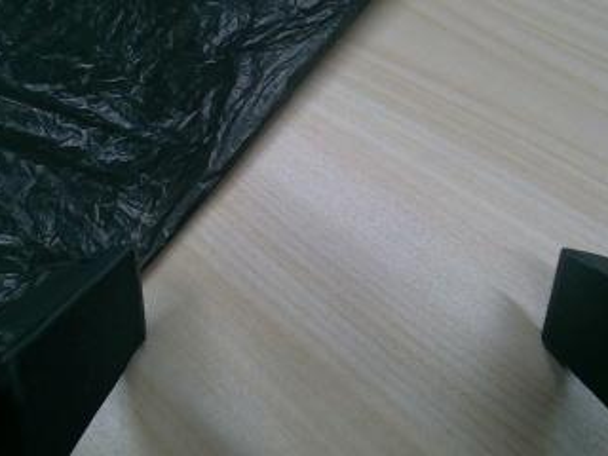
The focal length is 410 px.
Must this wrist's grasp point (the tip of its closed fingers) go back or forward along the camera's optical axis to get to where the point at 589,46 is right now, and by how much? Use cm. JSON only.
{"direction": "forward", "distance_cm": 2.7}

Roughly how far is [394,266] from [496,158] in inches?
1.82

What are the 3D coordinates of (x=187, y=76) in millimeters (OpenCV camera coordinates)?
(-37, -48, 131)

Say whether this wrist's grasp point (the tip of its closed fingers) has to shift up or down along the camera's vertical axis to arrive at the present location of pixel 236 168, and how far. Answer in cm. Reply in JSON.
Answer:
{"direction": "up", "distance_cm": 2.6}

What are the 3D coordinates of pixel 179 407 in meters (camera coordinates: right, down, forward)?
(-0.028, 0.041, 0.093)

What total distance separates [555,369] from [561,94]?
0.086 m

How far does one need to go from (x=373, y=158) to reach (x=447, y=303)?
0.148 feet

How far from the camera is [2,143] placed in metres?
0.118

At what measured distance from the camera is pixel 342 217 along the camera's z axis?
11.2 centimetres

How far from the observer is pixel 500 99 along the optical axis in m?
0.129

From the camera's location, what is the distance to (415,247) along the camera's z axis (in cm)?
10.9

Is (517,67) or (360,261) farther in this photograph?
(517,67)

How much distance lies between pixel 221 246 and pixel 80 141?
54 millimetres

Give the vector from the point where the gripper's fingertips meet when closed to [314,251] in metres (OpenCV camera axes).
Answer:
(-0.005, -0.002, -0.004)

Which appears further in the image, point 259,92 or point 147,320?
point 259,92

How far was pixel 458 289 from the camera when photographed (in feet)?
0.342

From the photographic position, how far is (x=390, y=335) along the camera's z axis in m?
0.100

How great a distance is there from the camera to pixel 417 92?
5.11 inches

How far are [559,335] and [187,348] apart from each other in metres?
0.082

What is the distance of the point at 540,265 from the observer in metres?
0.106

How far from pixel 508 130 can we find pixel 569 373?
69 mm

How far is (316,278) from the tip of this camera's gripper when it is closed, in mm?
9

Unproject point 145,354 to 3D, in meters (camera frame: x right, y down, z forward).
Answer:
(-0.038, 0.030, 0.098)

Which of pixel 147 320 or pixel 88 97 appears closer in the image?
pixel 147 320

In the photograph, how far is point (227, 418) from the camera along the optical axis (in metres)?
0.092
